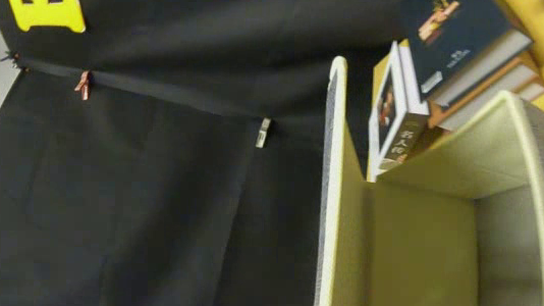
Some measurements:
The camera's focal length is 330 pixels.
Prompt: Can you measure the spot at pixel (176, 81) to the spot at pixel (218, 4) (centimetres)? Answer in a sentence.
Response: A string stretched from the spot at pixel (176, 81) to the spot at pixel (218, 4) would measure 39.8 cm.

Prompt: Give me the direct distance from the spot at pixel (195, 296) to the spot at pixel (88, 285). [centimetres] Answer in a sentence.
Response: The Euclidean distance from the spot at pixel (195, 296) to the spot at pixel (88, 285) measures 40.3 cm.

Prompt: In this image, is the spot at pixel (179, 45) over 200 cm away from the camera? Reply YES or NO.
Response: NO.

